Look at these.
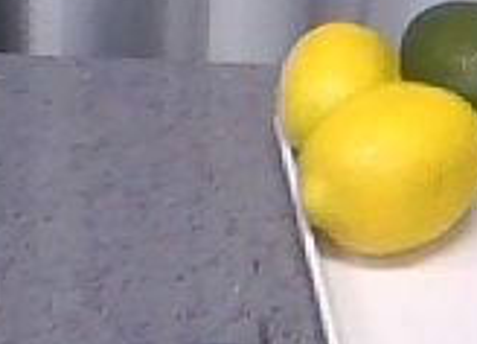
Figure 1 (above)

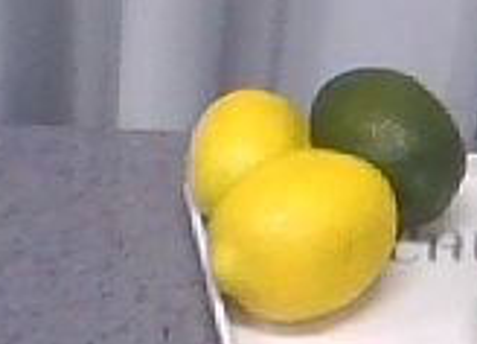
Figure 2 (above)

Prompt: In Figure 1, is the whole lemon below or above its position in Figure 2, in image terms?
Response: above

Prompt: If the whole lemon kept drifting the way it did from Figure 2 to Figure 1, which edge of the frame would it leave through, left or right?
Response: right

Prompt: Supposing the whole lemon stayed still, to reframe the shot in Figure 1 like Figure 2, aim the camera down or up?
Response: up

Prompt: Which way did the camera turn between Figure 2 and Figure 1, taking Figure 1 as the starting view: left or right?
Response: right

